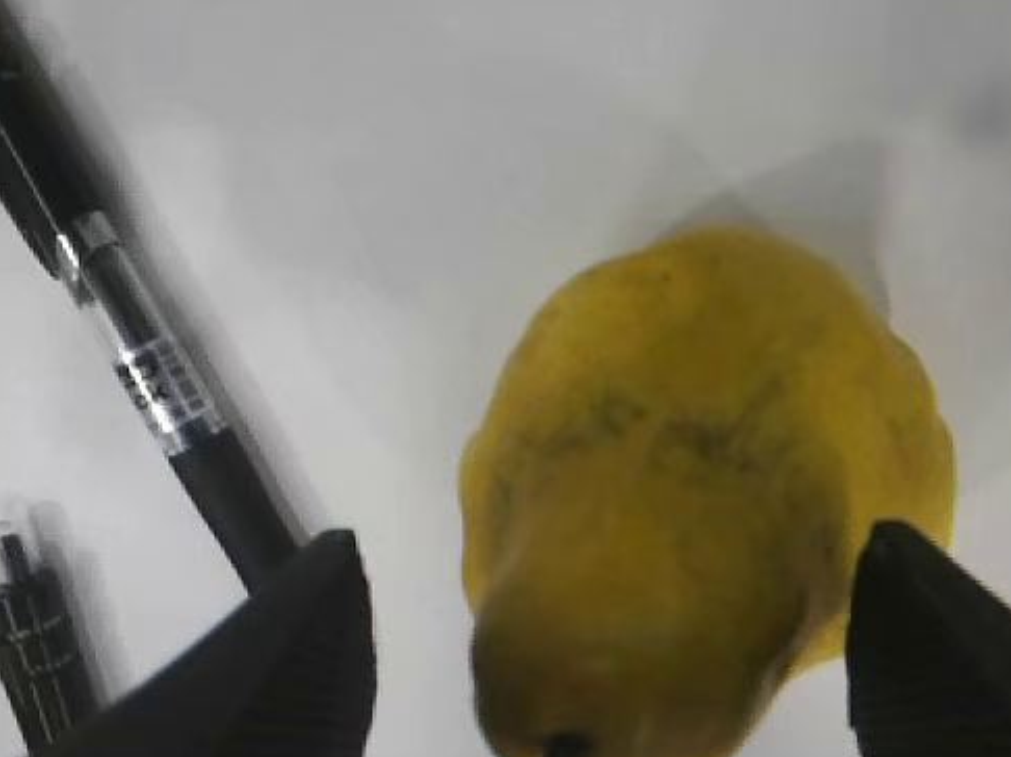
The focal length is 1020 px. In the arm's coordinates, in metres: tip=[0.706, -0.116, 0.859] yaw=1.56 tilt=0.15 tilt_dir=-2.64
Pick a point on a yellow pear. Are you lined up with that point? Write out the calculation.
Yellow pear: pixel (704, 485)
Going straight down, the gripper lands at: (603, 554)
Error right in the picture ≈ 0.012 m
Error up in the picture ≈ 0.009 m
Picture right, in the arm's axes = (cos(yaw), sin(yaw)) = (cos(1.56), sin(1.56)) = (0.011, 1.000)
Picture up, in the arm's axes = (-sin(yaw), cos(yaw)) = (-1.000, 0.011)
Move = error right × picture right + error up × picture up = 0.012 × (0.011, 1.000) + 0.009 × (-1.000, 0.011) = (-0.009, 0.012) m
Goal = tip + move = (0.706, -0.116) + (-0.009, 0.012) = (0.697, -0.104) m
Length of the move = √((-0.009)² + 0.012²) = 0.015 m
Lined up (within 0.02 m)? 0.015 < 0.02, so yes
